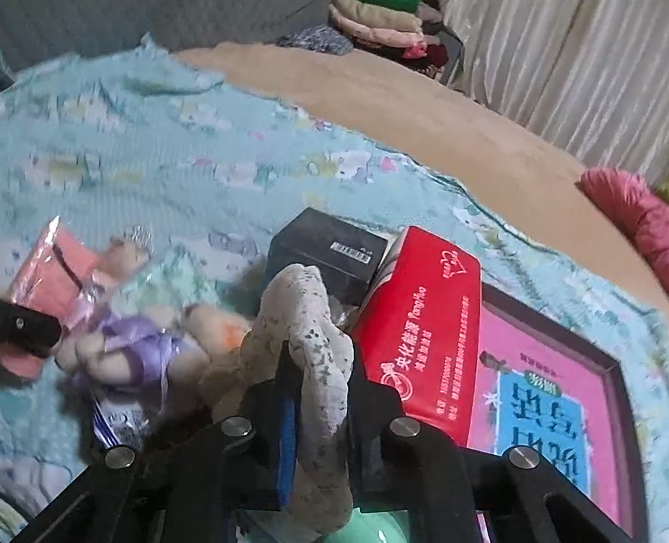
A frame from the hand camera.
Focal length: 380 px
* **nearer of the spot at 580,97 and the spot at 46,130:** spot at 46,130
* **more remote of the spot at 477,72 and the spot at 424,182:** spot at 477,72
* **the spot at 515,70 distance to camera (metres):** 2.28
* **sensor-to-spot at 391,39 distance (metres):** 1.63
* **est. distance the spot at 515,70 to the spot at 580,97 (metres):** 0.55
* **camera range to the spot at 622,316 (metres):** 0.50
